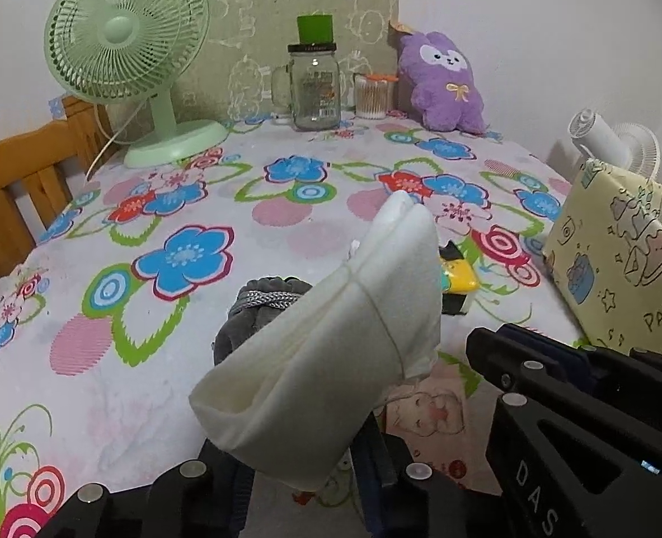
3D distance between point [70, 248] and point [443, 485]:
37.2 cm
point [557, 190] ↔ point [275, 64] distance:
50.1 cm
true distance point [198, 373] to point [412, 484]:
14.1 cm
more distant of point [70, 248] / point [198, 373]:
point [70, 248]
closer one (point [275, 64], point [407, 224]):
point [407, 224]
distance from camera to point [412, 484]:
6.6 cm
